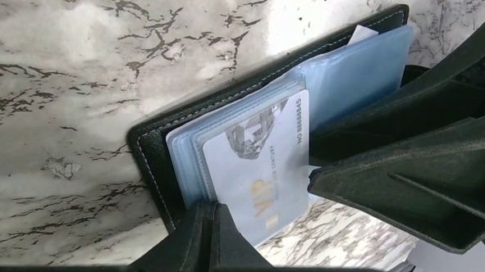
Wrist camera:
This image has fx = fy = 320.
the pale credit card left/right of gripper = right
the pale credit card offset from fingertips along pointing direction = 0.6 inches
required lateral move for the black card holder at (x=146, y=136) = left
